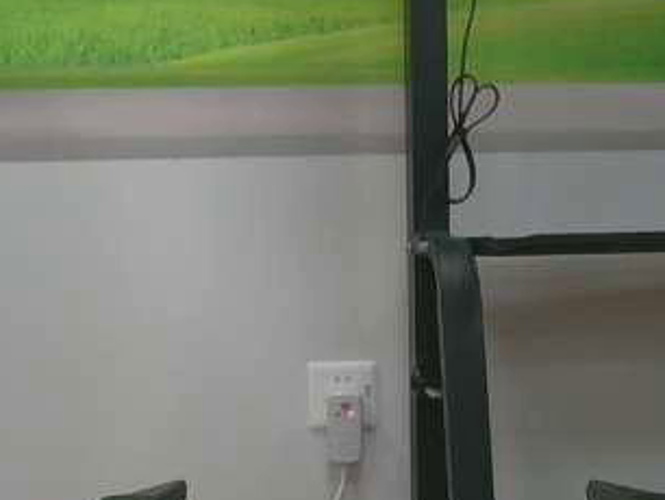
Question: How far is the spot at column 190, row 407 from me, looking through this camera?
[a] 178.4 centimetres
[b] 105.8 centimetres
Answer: b

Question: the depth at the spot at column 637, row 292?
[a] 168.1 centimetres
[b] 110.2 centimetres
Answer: b

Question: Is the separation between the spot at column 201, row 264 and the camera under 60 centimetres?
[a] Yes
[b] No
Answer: b

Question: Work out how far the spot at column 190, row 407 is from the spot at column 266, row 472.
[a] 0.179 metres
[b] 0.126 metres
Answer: b

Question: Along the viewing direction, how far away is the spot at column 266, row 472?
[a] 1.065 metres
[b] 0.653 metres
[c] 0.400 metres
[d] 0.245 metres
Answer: a

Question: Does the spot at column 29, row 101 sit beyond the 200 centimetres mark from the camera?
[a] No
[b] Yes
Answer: a

